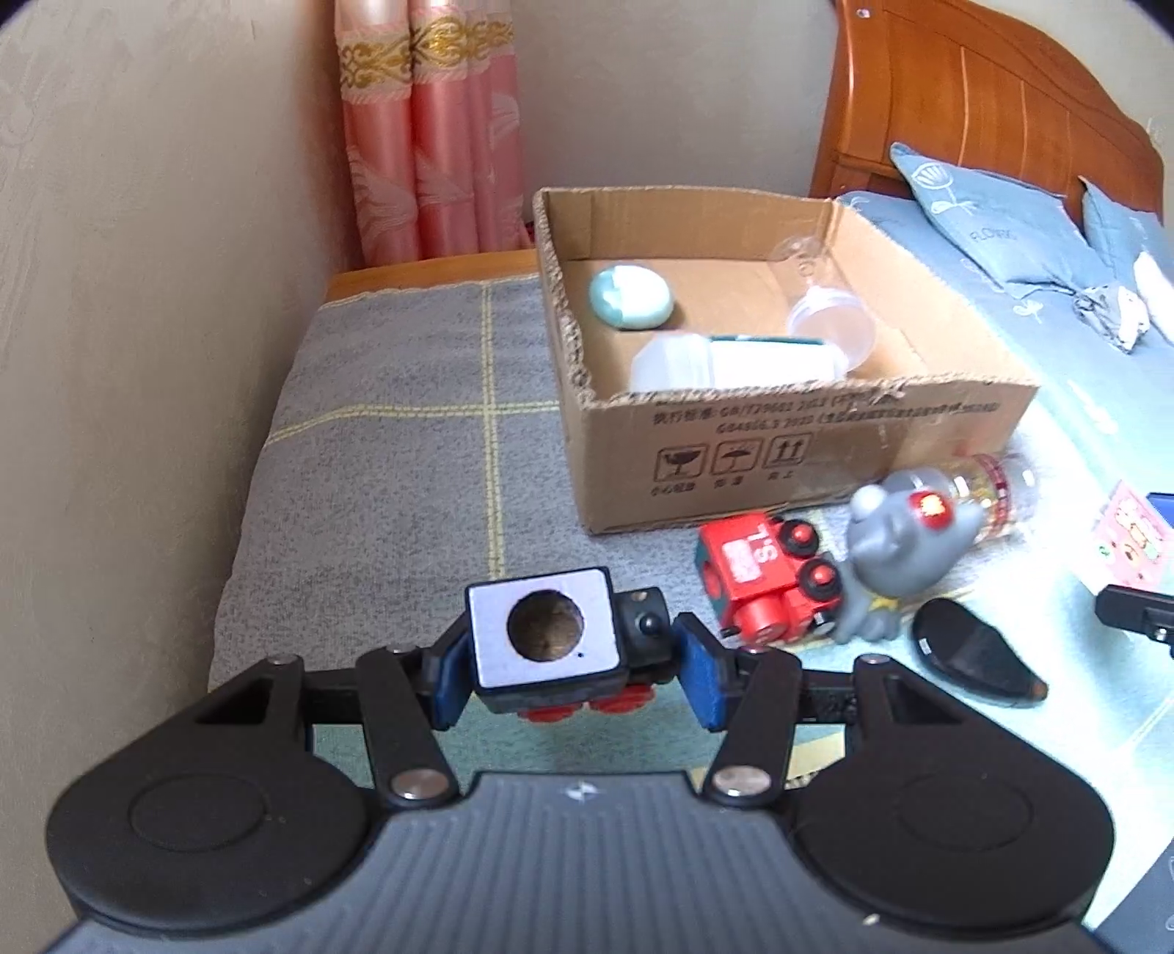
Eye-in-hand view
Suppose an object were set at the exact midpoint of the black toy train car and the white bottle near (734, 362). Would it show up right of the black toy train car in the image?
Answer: Yes.
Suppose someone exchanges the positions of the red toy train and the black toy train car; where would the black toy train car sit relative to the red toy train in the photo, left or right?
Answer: Right.
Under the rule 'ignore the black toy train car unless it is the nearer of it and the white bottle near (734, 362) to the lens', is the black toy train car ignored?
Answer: No.
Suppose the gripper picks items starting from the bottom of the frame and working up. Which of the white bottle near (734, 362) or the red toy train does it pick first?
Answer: The red toy train.
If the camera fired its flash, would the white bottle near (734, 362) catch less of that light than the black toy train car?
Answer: Yes.
